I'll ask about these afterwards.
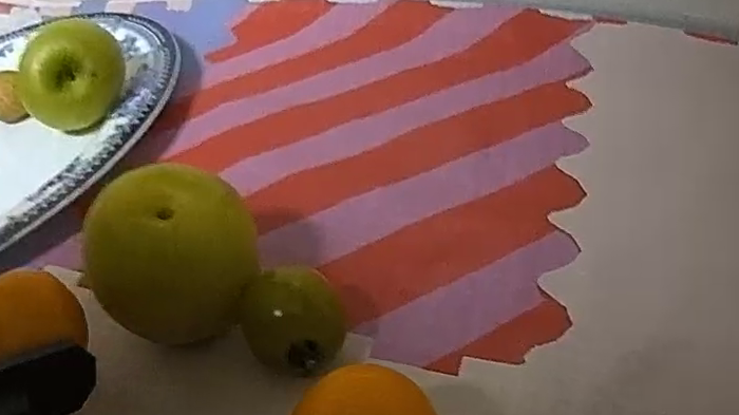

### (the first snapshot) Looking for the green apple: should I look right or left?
left

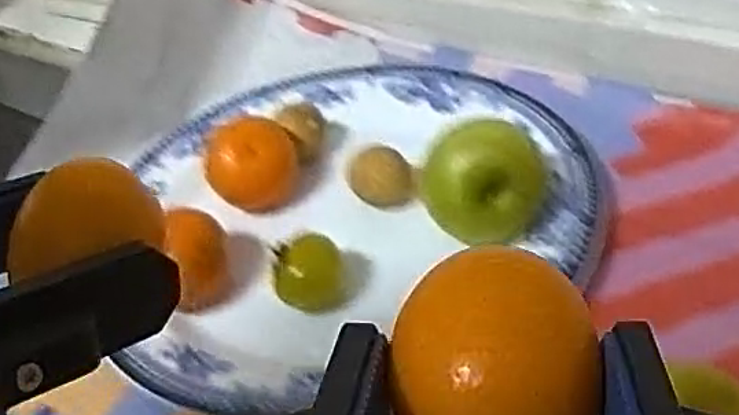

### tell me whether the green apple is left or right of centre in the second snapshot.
right

